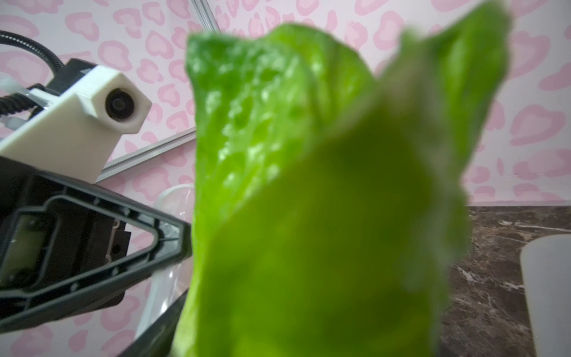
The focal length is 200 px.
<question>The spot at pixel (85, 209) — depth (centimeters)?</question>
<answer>The spot at pixel (85, 209) sits about 11.1 centimeters away.</answer>
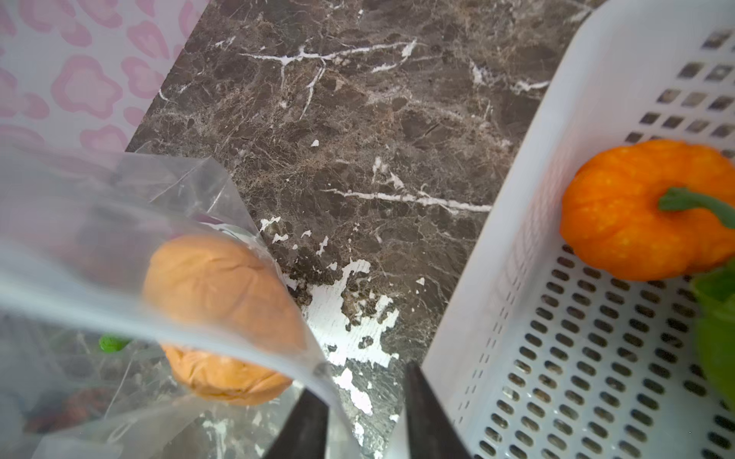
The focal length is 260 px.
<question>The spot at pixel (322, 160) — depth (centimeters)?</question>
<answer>The spot at pixel (322, 160) sits about 29.2 centimeters away.</answer>
